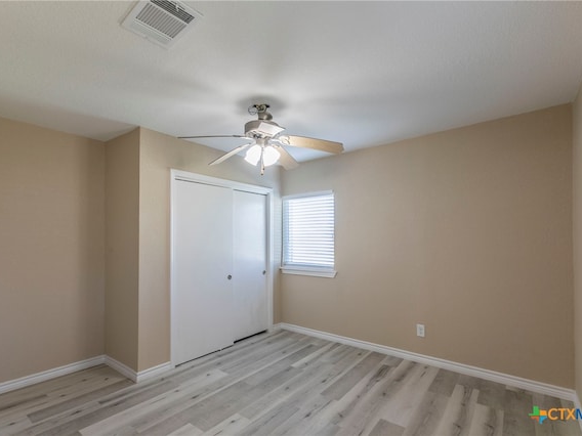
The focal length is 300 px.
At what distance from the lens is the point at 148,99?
2395mm

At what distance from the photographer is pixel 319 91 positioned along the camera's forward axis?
89.5 inches

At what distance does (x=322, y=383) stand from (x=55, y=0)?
10.7 ft

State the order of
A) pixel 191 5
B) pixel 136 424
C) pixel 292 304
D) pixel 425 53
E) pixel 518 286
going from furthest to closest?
pixel 292 304 > pixel 518 286 > pixel 136 424 > pixel 425 53 > pixel 191 5

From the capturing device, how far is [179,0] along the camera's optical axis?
139 cm

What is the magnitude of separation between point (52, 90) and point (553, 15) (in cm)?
319

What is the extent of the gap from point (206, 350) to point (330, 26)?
344cm

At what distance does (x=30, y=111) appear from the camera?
8.41 ft

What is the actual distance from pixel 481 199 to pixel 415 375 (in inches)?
72.7

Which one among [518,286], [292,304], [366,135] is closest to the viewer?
[518,286]

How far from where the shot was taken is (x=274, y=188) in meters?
4.49

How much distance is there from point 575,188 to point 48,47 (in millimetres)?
3808

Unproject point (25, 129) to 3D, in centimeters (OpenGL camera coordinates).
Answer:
(-254, 85, -282)

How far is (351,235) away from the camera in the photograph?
12.5 ft

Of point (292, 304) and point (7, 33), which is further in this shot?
point (292, 304)

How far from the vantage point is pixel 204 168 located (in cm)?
355

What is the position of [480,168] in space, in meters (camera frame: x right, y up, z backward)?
(1.85, 0.49, -2.93)

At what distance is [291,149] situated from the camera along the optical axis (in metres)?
3.76

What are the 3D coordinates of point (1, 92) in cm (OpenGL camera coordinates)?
(-219, 95, -223)

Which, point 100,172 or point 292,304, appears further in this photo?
point 292,304

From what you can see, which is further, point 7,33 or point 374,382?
point 374,382

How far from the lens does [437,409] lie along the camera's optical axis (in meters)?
2.37

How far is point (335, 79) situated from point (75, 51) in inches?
64.0
